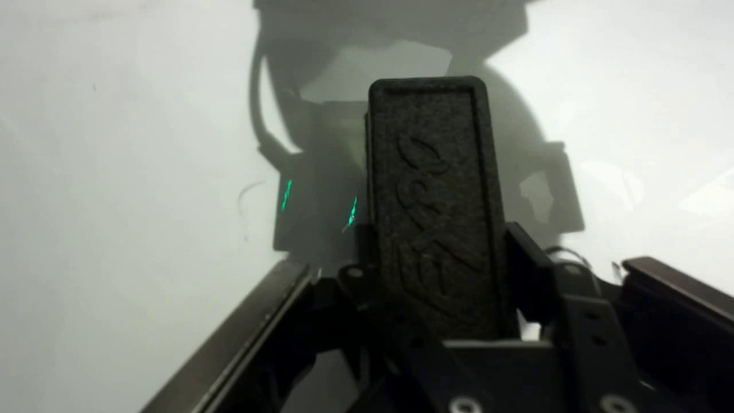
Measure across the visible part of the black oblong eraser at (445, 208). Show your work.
Real size ≈ 4.8 cm
Edges: (370, 217), (501, 202)
Size in the image = √((501 − 370)² + (217 − 202)²) = 132 px
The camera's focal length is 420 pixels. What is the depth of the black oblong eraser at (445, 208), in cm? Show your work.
Depth = focal length × real size / size in the image = 420 × 4.8 / 132 = 15.3 cm
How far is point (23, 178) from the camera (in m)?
0.212
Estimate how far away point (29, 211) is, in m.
0.203
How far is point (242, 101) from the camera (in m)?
0.235
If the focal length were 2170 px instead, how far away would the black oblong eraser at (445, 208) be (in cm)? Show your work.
Depth = focal length × real size / size in the image = 2170 × 4.8 / 132 = 78.9 cm
